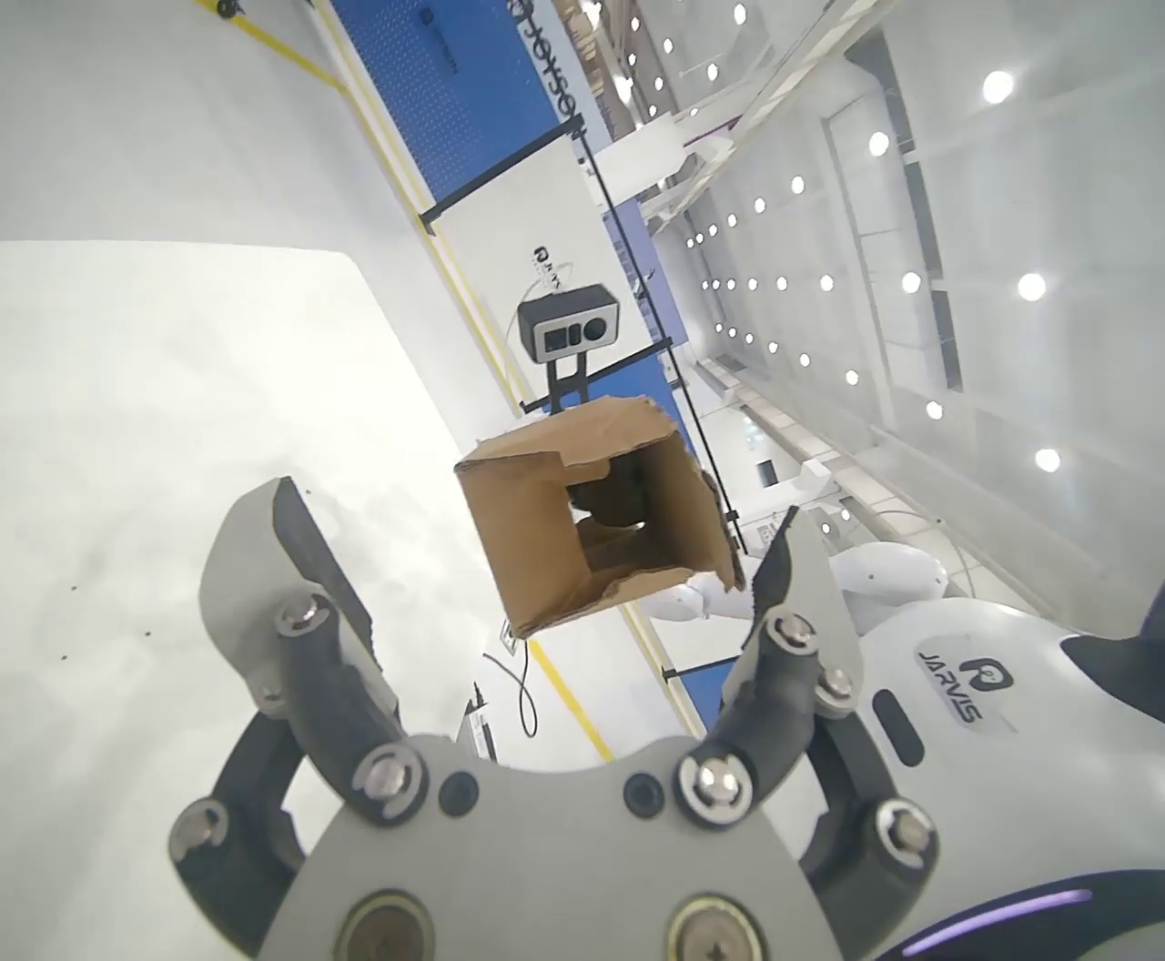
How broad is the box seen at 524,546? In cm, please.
Roughly 9.1 cm.
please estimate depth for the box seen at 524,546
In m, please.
Maybe 0.179 m.
